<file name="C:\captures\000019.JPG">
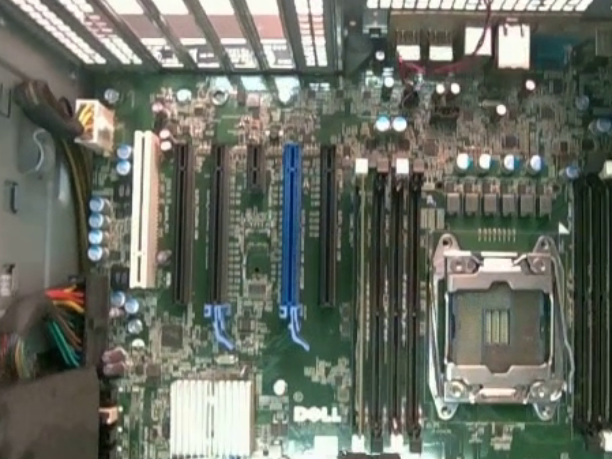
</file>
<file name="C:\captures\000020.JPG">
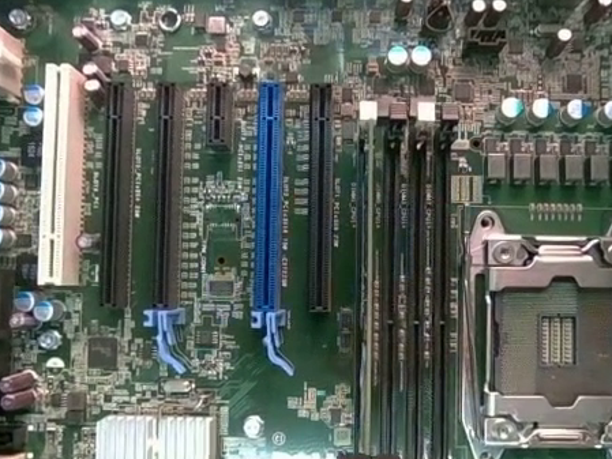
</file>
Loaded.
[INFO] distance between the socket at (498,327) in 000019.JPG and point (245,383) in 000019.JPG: 14.5 centimetres
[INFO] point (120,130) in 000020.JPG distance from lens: 22.1 centimetres
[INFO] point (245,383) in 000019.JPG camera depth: 29.6 centimetres
